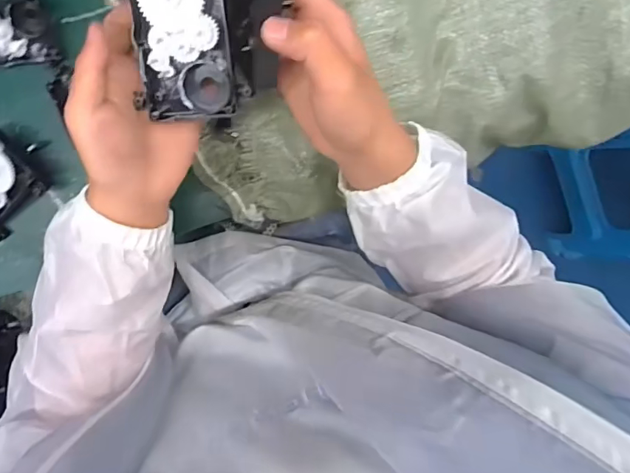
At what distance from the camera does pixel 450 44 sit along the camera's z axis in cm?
43.0

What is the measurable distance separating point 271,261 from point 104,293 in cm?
25.7

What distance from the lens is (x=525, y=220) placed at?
4.288ft

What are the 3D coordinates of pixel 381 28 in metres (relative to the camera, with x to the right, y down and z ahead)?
(0.053, -0.169, 0.382)

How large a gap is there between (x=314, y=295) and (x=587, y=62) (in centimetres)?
32.2

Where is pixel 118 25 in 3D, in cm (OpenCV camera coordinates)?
(-13.9, -14.9, 31.2)

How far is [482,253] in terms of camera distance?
0.40 meters

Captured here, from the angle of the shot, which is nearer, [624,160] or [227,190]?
[227,190]

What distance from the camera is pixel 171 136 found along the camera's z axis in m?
0.33

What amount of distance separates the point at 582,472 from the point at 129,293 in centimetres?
27.3

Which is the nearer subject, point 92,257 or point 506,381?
point 506,381

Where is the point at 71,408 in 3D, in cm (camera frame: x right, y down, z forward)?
(-19.5, 13.5, 38.1)

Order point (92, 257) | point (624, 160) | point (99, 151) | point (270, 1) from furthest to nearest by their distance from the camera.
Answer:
point (624, 160) → point (92, 257) → point (99, 151) → point (270, 1)

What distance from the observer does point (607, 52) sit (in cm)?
44.1

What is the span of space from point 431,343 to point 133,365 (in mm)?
235

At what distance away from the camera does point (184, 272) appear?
1.825 ft

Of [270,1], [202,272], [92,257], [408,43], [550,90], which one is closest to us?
[270,1]

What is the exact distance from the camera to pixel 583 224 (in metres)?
1.23

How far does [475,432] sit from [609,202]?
3.634ft

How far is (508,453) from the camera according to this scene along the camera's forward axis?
24.6 centimetres

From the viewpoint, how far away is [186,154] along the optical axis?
34.0 centimetres

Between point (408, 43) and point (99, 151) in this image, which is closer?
point (99, 151)

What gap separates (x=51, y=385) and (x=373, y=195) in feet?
0.94
